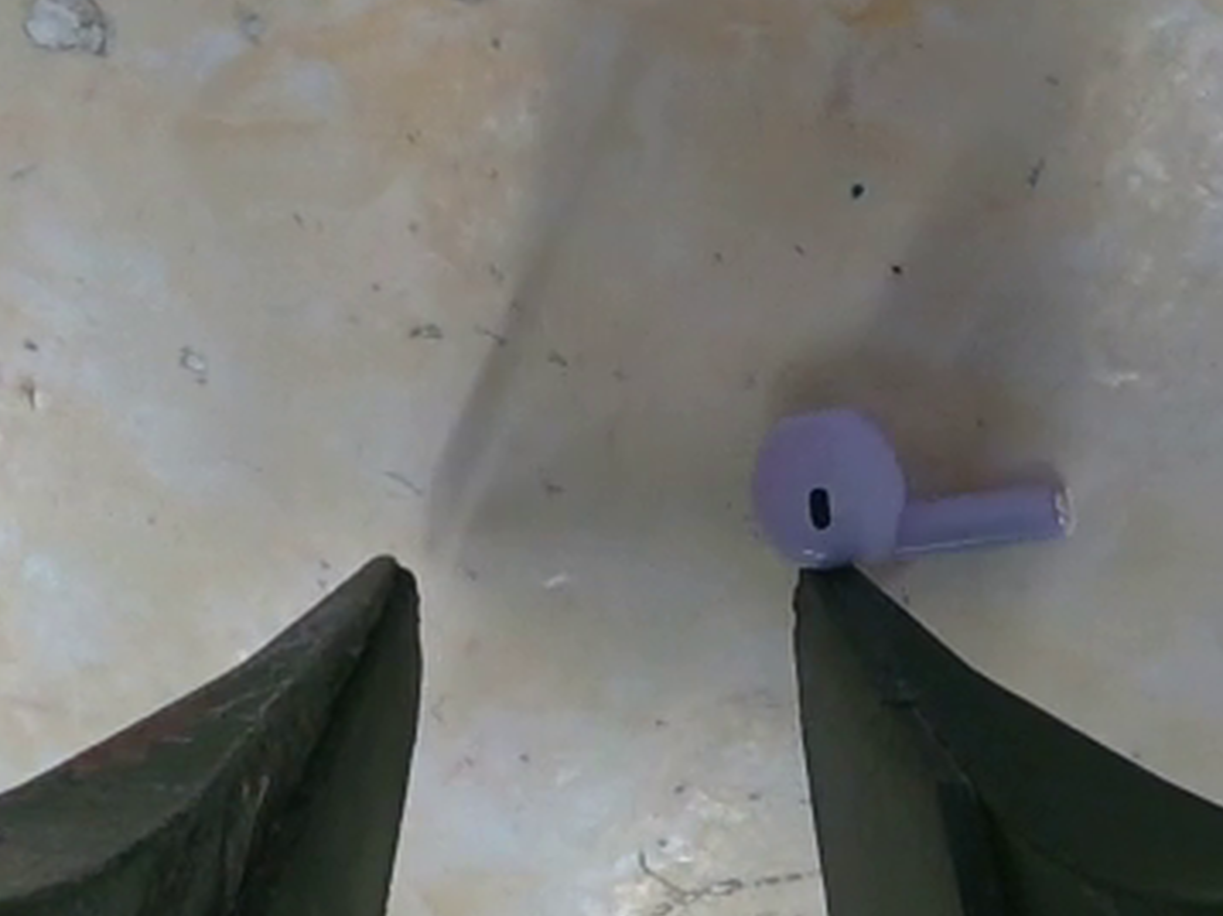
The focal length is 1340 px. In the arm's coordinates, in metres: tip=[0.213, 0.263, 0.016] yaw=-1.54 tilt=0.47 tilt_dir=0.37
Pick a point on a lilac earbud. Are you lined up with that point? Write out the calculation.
Lilac earbud: at (835, 507)
Spot straight below the gripper: (623, 558)
Gap right in the picture ≈ 0.023 m
Gap up in the picture ≈ 0.010 m
Picture right, in the arm's axes = (cos(yaw), sin(yaw)) = (cos(-1.54), sin(-1.54)) = (0.031, -1.000)
Picture up, in the arm's axes = (-sin(yaw), cos(yaw)) = (1.000, 0.031)
Move = gap right × picture right + gap up × picture up = 0.023 × (0.031, -1.000) + 0.010 × (1.000, 0.031) = (0.011, -0.023) m
Target = tip + move = (0.213, 0.263) + (0.011, -0.023) = (0.224, 0.240) m
Distance to move = √(0.011² + (-0.023)²) = 0.025 m
Lined up (within 0.02 m)? 0.025 ≥ 0.02, so no
